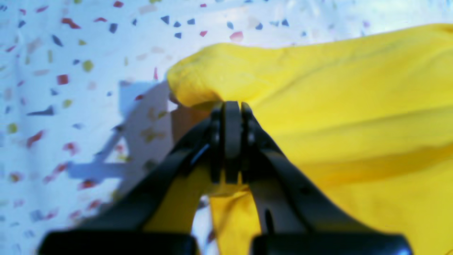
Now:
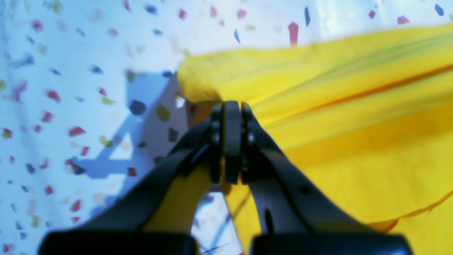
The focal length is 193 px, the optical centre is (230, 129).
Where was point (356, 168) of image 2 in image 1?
hidden
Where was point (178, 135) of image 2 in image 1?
hidden
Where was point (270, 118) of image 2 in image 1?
hidden
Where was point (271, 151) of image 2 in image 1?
on the gripper
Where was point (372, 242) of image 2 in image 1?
on the gripper
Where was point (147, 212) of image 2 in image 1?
on the gripper
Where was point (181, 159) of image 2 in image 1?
on the gripper
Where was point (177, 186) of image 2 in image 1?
on the gripper
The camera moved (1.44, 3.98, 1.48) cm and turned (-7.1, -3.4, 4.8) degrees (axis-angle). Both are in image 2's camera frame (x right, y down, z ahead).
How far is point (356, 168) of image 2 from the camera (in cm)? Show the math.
In image 1: hidden, so can't triangulate
Depth: about 16.3 cm
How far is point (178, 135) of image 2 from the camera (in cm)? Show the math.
In image 1: hidden, so can't triangulate
Depth: about 17.3 cm
